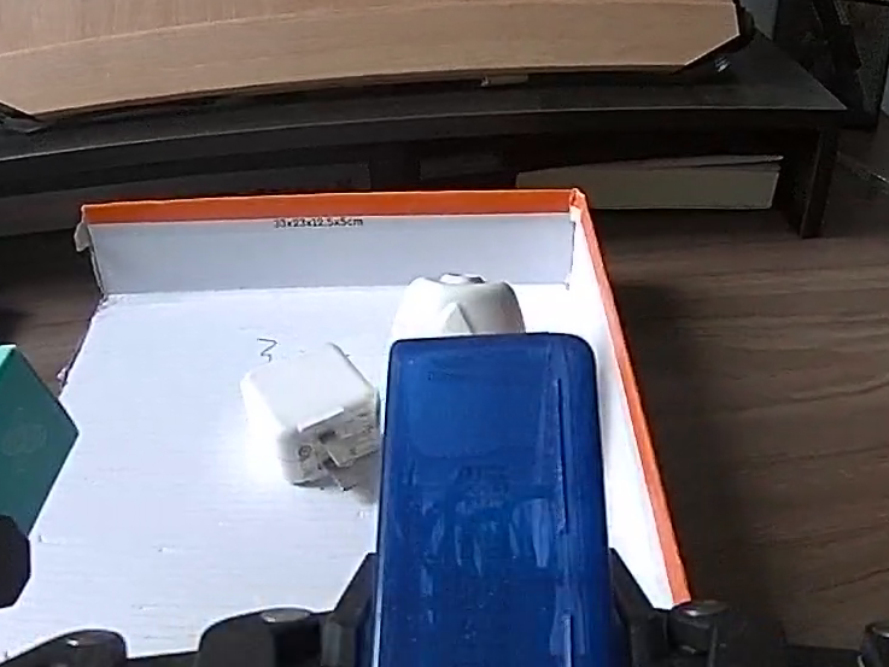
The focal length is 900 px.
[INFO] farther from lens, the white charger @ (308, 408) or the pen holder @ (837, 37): the pen holder
